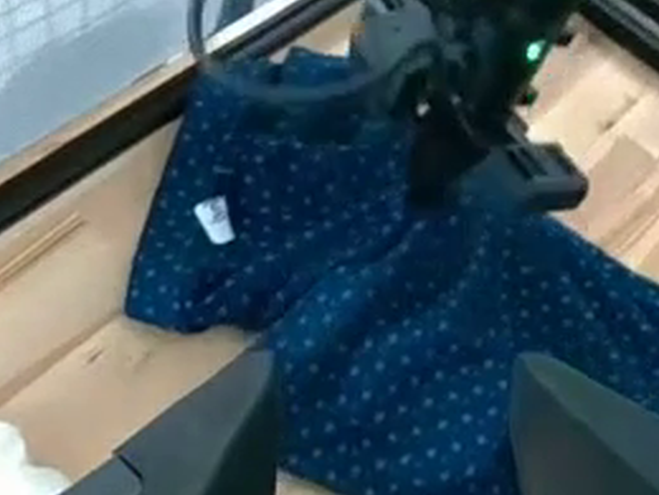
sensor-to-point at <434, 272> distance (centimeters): 54.9
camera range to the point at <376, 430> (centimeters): 49.7
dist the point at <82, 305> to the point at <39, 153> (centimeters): 11.5
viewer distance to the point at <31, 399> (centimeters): 48.4
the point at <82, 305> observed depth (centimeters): 51.9
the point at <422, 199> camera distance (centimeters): 52.8
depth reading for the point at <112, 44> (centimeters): 55.0
